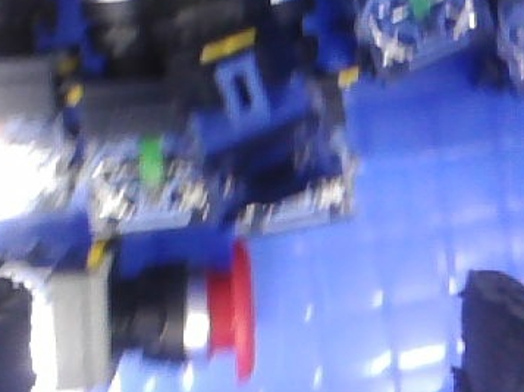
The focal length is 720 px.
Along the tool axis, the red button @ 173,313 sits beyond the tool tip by 6 cm.
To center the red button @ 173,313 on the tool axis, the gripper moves 2 cm to the left and 3 cm down.
